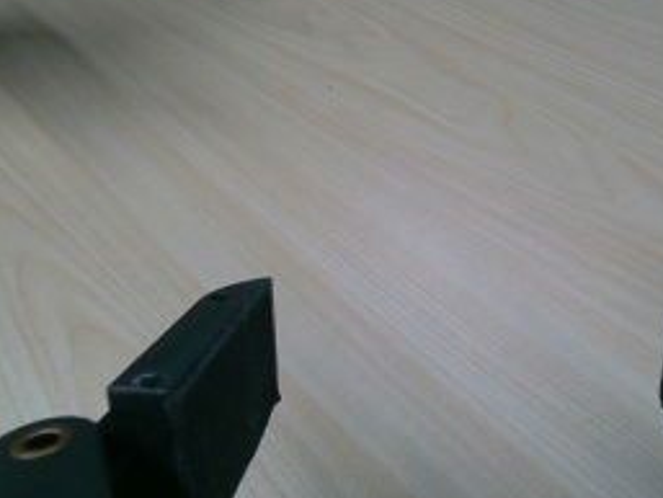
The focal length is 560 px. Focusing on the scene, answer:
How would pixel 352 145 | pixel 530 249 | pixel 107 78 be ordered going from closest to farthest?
pixel 530 249 < pixel 352 145 < pixel 107 78

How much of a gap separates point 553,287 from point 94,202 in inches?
6.76

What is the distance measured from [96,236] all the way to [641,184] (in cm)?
20.0

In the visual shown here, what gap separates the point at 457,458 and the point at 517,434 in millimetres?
17

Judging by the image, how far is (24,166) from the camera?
0.249 m

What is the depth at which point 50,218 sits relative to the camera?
0.736ft

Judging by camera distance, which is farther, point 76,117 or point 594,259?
point 76,117

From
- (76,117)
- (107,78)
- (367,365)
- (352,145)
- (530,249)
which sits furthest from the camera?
(107,78)

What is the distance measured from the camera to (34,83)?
294 millimetres

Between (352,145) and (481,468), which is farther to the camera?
(352,145)

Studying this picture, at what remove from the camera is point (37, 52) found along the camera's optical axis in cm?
31.6

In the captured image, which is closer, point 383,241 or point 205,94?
point 383,241

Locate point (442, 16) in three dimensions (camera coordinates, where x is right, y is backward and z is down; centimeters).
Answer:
(6.1, -30.0, -12.5)

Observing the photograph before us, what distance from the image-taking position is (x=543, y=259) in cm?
17.9

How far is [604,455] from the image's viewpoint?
0.437 ft

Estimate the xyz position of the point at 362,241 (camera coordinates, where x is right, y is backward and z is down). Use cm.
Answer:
(1.2, -19.6, -0.3)

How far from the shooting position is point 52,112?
0.275m

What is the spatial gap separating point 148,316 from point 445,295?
0.309 feet

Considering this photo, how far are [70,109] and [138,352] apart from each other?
0.148 m

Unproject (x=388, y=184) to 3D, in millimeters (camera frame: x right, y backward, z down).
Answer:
(22, -214, -24)

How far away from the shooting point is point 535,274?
6.90 inches

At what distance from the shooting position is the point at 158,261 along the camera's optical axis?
0.202 meters

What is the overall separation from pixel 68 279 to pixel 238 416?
5.51 inches
